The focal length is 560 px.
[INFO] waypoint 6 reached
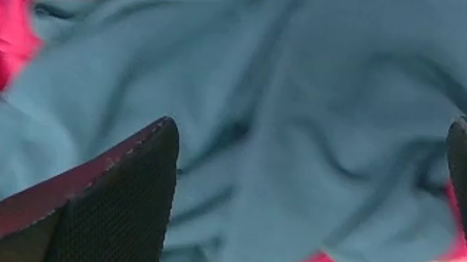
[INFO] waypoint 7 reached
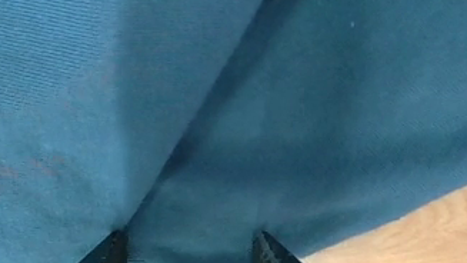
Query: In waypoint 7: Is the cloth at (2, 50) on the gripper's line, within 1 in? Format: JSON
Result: {"estimate": false}
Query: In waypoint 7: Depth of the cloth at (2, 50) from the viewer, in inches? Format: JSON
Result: {"estimate_in": 4}
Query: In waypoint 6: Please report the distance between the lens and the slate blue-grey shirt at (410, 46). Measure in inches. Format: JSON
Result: {"estimate_in": 7}
